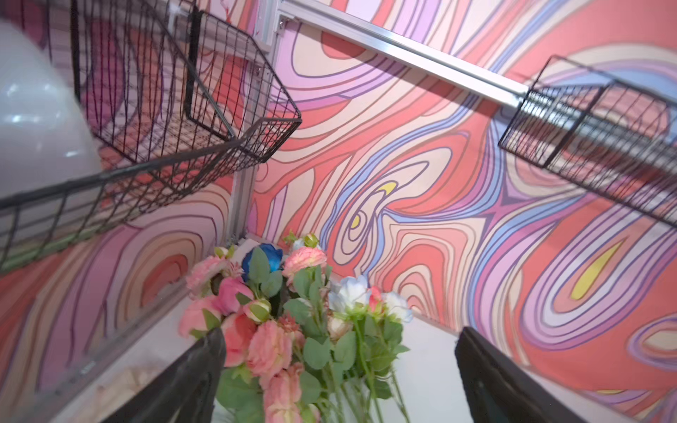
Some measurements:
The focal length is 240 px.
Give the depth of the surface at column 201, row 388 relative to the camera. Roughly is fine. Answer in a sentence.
The distance between the lens and the surface at column 201, row 388 is 8 cm.
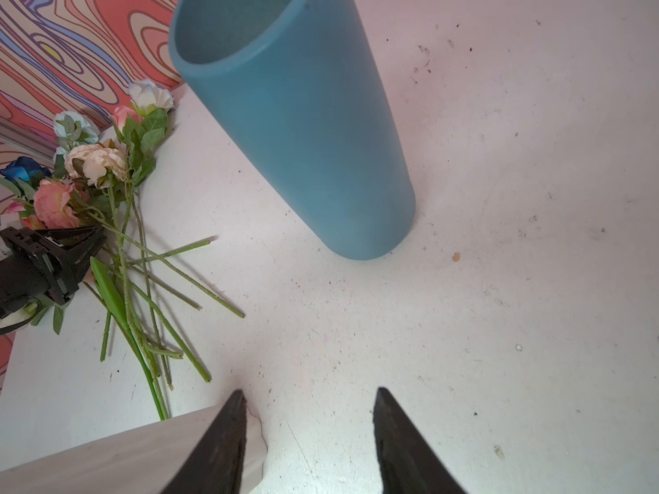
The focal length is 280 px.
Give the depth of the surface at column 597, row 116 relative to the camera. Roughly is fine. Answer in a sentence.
The distance between the lens and the surface at column 597, row 116 is 25 cm.
